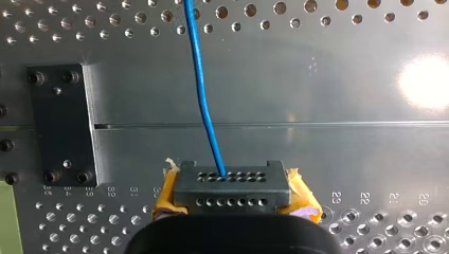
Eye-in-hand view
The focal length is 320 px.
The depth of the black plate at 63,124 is 25.7 centimetres.
